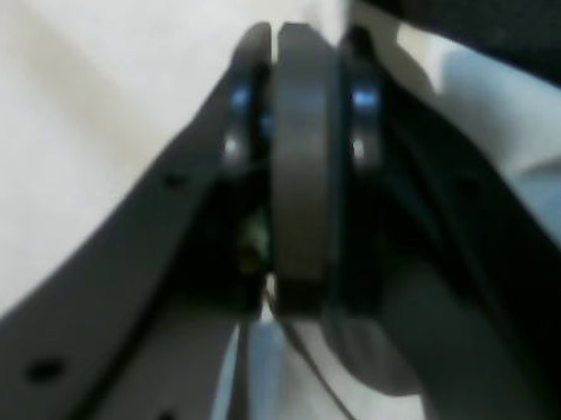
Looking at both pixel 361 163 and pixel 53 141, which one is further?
pixel 53 141

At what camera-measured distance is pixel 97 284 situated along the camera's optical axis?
0.07 metres

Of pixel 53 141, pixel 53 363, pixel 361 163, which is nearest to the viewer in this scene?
pixel 53 363

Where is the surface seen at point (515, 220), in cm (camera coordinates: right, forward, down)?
(2.7, 7.7, 0.1)

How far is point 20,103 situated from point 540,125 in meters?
0.12

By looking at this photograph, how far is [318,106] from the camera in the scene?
0.09 metres

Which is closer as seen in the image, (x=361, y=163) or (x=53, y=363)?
(x=53, y=363)

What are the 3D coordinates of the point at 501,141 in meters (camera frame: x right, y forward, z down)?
(0.040, 0.120, -0.012)

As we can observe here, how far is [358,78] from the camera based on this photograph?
96mm

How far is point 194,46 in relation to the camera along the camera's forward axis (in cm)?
14.4

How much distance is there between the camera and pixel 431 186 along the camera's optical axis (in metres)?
0.08

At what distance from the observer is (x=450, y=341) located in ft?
0.25

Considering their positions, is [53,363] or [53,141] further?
[53,141]

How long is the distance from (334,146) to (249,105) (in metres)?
0.01

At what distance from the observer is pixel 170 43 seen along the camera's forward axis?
0.14 metres

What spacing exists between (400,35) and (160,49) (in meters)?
0.05

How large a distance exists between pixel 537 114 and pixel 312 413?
0.08 m

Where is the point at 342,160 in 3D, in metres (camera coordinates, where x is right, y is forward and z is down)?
(0.009, 0.093, -0.007)

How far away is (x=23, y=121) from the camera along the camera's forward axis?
16.5 centimetres

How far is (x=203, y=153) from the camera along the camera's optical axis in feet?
0.29

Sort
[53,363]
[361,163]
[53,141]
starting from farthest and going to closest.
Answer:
[53,141] > [361,163] > [53,363]

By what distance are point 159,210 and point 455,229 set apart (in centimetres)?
3.3

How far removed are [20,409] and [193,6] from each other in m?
0.10
